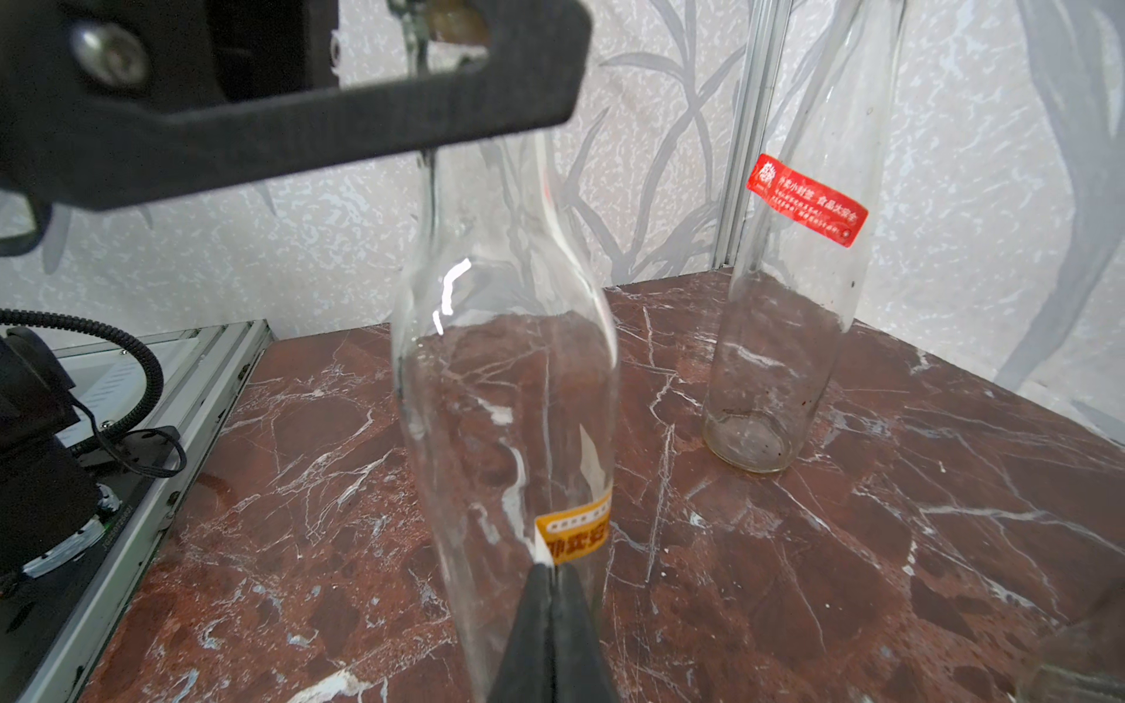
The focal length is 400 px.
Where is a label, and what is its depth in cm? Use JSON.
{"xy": [803, 198], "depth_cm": 21.7}
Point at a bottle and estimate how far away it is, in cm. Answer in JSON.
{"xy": [806, 245], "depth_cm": 22.3}
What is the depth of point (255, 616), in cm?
22.3
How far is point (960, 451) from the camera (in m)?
0.313
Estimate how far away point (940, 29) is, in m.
0.400
